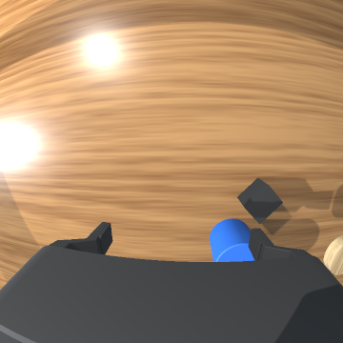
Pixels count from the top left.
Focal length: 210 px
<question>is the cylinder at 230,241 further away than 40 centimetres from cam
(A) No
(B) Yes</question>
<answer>(A)</answer>
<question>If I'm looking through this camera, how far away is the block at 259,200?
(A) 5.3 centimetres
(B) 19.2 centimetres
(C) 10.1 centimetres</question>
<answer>(B)</answer>
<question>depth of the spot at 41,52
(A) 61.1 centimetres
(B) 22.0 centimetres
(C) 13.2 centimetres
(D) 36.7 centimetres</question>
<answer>(B)</answer>
